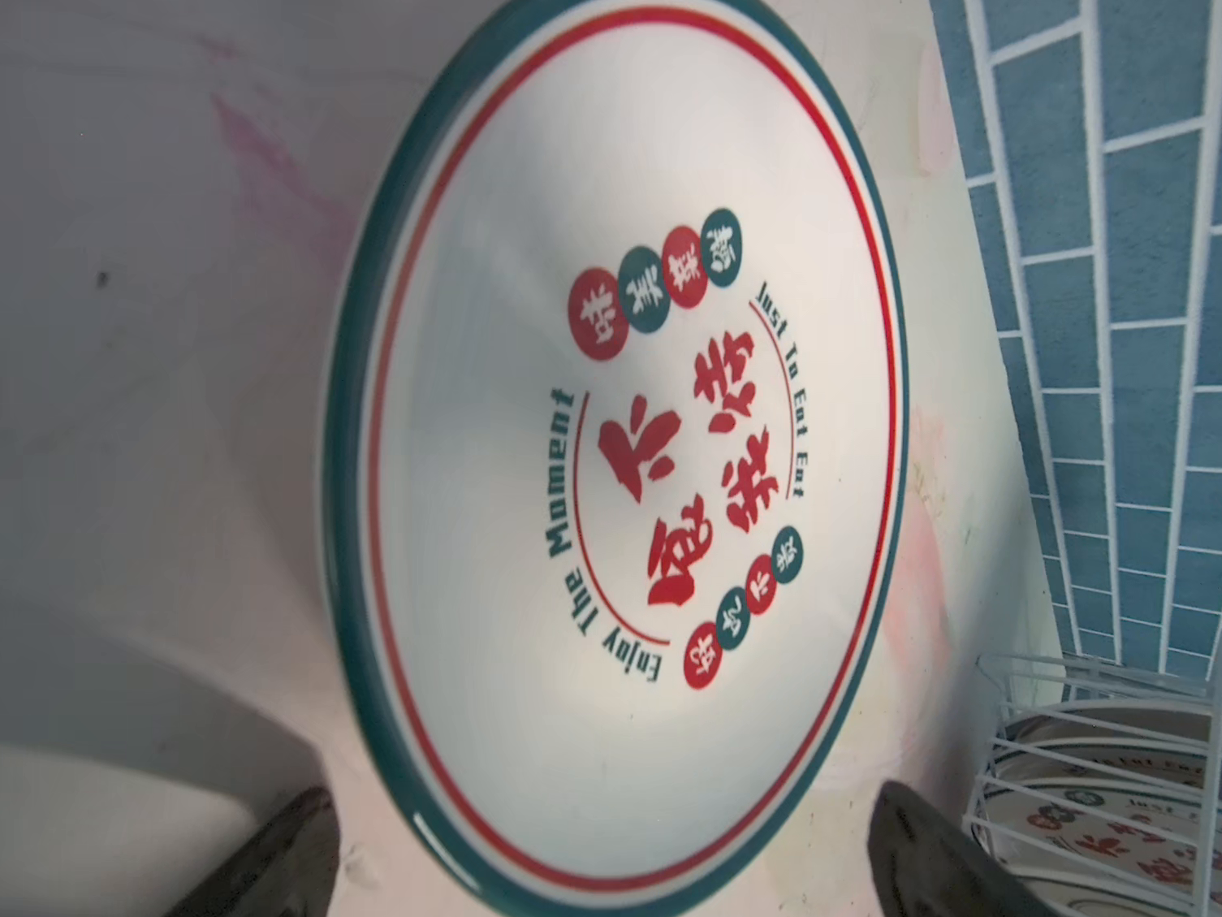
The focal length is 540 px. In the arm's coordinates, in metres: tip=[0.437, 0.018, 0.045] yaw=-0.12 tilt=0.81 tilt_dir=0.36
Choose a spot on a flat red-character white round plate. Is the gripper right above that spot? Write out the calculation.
Flat red-character white round plate: at (617, 433)
Where the gripper would land: (497, 738)
Gap right in the image ≈ 0.039 m
Gap up in the image ≈ 0.059 m
Image right, in the arm's axes = (cos(yaw), sin(yaw)) = (cos(-0.12), sin(-0.12)) = (0.993, -0.120)
Image up, in the arm's axes = (-sin(yaw), cos(yaw)) = (0.120, 0.993)
Move = gap right · image right + gap up · image up = 0.039 · (0.993, -0.120) + 0.059 · (0.120, 0.993) = (0.046, 0.054) m
Goal = tip + move = (0.437, 0.018) + (0.046, 0.054) = (0.483, 0.072) m
Length of the move = √(0.046² + 0.054²) = 0.071 m
Lined up (within 0.02 m)? 0.071 ≥ 0.02, so no
